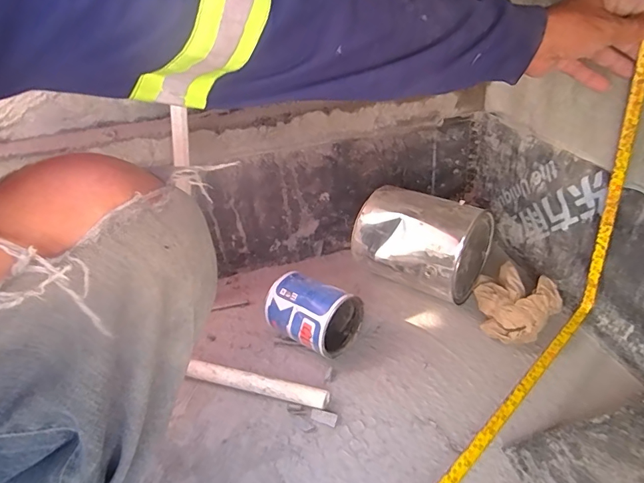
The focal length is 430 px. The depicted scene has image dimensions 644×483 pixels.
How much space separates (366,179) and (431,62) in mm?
445

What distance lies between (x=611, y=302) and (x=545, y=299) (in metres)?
0.082

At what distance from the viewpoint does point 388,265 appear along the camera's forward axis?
2.346ft

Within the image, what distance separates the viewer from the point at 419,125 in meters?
0.784

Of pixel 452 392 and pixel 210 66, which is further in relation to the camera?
pixel 452 392

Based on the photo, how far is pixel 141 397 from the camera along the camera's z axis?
0.737 ft

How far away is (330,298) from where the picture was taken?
63.3cm

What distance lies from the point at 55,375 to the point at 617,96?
608 millimetres

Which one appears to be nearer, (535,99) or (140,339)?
(140,339)

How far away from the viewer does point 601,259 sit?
1.909ft

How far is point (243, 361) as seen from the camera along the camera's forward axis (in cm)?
67.8

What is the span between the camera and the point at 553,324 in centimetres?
66.9

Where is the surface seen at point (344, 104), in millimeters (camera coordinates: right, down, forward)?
(38, -233, 726)

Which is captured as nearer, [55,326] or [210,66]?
[55,326]

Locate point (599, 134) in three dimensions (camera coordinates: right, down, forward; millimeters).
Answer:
(360, -138, 548)

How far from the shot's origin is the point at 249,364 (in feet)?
2.195

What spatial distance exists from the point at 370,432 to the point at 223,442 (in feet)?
0.641

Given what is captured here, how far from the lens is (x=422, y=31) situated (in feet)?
1.178

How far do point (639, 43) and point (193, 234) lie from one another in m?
0.497

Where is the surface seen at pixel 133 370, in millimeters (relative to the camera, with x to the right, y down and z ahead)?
(-97, 67, 222)

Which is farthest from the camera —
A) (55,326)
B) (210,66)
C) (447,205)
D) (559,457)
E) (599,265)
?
(447,205)

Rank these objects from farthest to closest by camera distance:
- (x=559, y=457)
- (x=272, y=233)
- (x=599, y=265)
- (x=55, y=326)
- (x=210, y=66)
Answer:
(x=272, y=233) → (x=599, y=265) → (x=559, y=457) → (x=210, y=66) → (x=55, y=326)

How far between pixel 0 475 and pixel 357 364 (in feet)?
1.587
